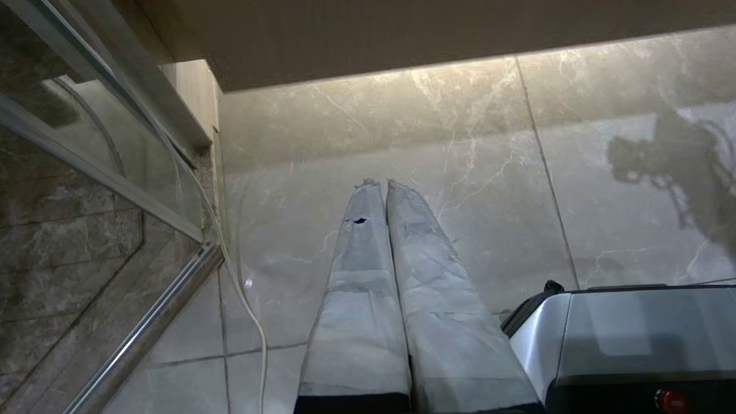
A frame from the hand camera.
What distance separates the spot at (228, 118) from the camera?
about 0.757 m

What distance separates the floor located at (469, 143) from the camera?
about 0.782 m

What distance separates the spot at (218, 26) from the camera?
about 0.520 m

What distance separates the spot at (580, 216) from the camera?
about 0.762 m

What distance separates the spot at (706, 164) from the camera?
about 0.805 m

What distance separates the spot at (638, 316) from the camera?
about 0.483 m

